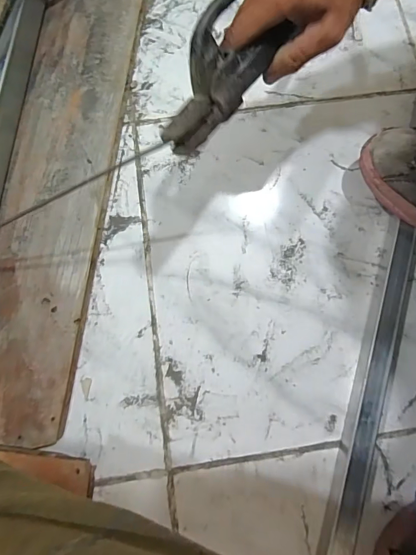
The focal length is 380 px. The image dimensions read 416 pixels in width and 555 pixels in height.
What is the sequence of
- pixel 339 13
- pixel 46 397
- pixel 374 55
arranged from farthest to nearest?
pixel 374 55 → pixel 46 397 → pixel 339 13

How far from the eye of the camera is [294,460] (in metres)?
0.444

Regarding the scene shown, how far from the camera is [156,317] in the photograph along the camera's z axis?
0.452 meters

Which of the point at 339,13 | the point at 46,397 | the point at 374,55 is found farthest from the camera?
the point at 374,55

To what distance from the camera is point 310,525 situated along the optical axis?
44.2cm

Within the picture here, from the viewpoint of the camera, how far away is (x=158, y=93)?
1.566 ft

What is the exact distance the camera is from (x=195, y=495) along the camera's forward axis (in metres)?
0.438

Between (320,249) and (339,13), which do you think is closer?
(339,13)

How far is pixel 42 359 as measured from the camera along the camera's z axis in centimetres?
43.7

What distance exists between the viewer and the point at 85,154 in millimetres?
457

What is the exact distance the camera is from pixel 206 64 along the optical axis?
0.853 feet

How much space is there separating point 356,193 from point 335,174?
0.035 m

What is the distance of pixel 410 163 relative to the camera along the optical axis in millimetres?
403

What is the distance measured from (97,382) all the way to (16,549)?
9.88 inches

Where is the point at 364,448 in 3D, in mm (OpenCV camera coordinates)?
(156, 164, 421)

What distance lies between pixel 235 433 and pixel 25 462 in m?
0.213

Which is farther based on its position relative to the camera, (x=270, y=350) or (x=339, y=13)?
(x=270, y=350)

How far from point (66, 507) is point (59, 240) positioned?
28.8 centimetres

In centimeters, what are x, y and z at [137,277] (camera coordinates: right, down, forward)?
(-8.3, -0.3, 45.6)

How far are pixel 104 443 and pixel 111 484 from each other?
38mm

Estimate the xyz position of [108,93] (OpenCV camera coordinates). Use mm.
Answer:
(-130, -240, 465)

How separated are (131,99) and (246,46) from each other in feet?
0.794

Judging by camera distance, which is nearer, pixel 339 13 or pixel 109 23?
pixel 339 13
